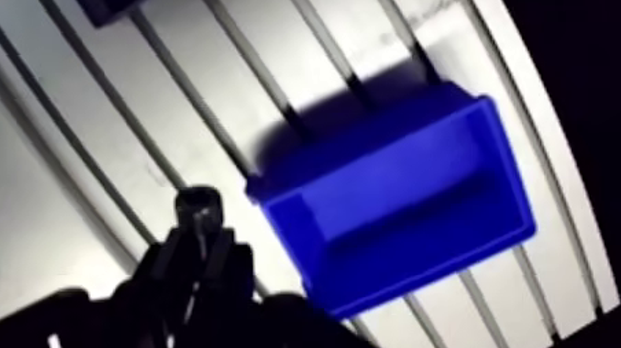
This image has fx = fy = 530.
<question>What's the z-distance of pixel (462, 164) from the camera? Tell me briefly.</question>
<answer>Depth: 38.5 centimeters.</answer>
<question>Camera-to-pixel (26, 271) range? Tell me briefly.</question>
<answer>40.5 centimeters from the camera.</answer>
<question>Tell me the distance from the viewpoint to pixel (312, 215). Tell me briefly.</question>
<answer>About 39.6 centimeters.</answer>
<question>For the log: distance between pixel (349, 240) and pixel (92, 278)? Answer in a sentence.</question>
<answer>It's about 21.5 centimeters.</answer>
<question>Estimate the camera's range to pixel (92, 278). Tell me briefly.</question>
<answer>Maybe 40.8 centimeters.</answer>
<question>What is the depth value of pixel (400, 205)? Tell me briefly.</question>
<answer>Depth: 39.7 centimeters.</answer>
<question>Compute the depth of pixel (349, 240) in camera coordinates. Tell me briefly.</question>
<answer>Roughly 40.3 centimeters.</answer>
<question>please estimate depth for pixel (65, 238)
Tell me briefly.</question>
<answer>Approximately 39.5 centimeters.</answer>
